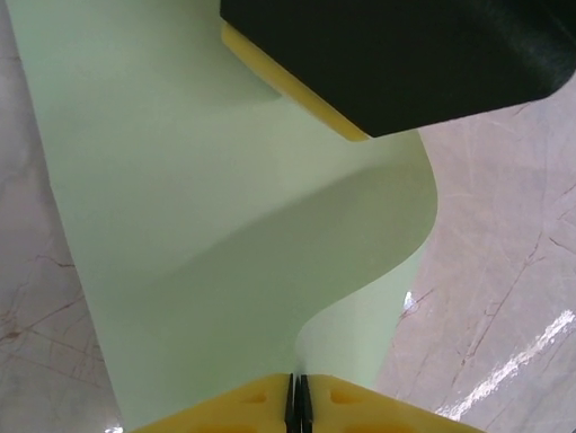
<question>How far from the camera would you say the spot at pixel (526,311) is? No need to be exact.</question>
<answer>Its depth is about 16 cm.</answer>
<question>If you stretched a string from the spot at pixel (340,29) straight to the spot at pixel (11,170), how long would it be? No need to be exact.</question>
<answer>Looks like 8 cm.</answer>
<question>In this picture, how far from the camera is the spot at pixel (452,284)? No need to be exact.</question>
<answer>15 cm from the camera.</answer>
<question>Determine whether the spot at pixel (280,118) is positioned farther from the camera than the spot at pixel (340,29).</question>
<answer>yes</answer>
